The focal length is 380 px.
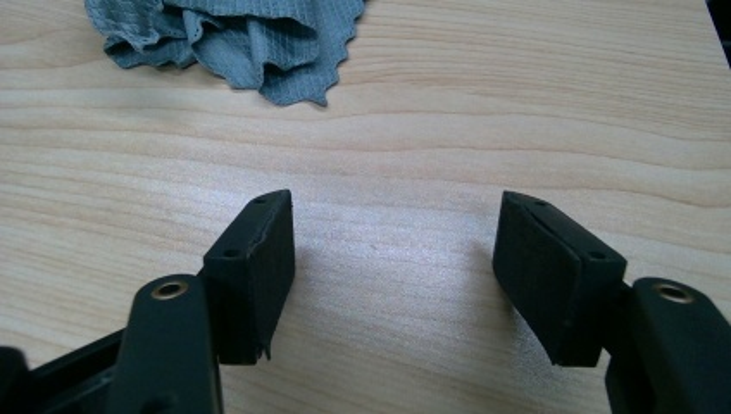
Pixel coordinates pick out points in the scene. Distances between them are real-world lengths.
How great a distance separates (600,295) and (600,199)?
65 mm

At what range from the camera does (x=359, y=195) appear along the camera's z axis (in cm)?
11.8

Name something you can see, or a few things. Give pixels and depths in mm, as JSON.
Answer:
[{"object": "cloth", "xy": [233, 40], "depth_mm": 145}]

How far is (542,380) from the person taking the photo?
0.09 m

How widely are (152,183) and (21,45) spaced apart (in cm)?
9.8

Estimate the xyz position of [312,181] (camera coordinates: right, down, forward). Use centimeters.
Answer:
(-1.7, -0.8, 12.0)

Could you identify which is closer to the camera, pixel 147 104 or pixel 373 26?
pixel 147 104

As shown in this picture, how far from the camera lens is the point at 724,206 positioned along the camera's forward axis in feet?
0.38

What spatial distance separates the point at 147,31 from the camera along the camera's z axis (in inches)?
4.83

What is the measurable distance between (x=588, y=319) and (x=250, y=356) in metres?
0.06

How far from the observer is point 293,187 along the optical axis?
0.12m

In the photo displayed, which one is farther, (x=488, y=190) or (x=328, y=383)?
(x=488, y=190)

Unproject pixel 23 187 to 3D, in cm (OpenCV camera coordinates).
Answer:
(-10.9, -0.6, 11.9)

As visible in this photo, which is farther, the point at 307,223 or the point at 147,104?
the point at 147,104

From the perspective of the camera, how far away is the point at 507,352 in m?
0.10

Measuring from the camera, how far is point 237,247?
0.07m

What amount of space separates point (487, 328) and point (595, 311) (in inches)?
1.44

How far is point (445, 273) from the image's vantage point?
0.10m
